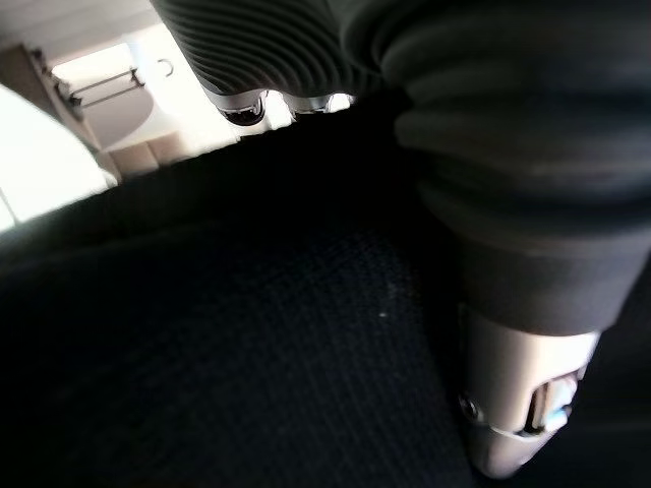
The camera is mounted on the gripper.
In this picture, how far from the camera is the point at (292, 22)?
Close to 0.069 m.
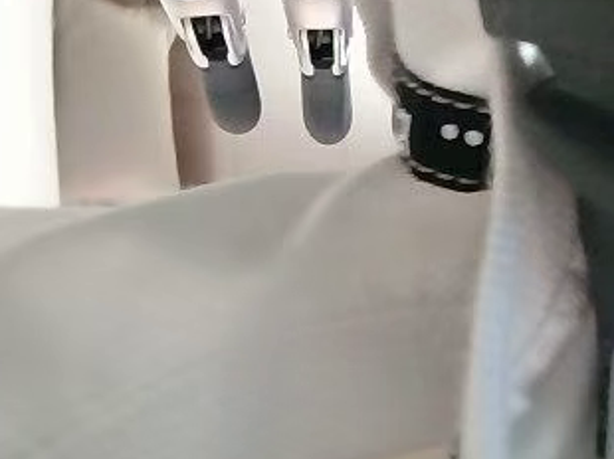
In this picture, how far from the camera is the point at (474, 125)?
Close to 0.119 m.
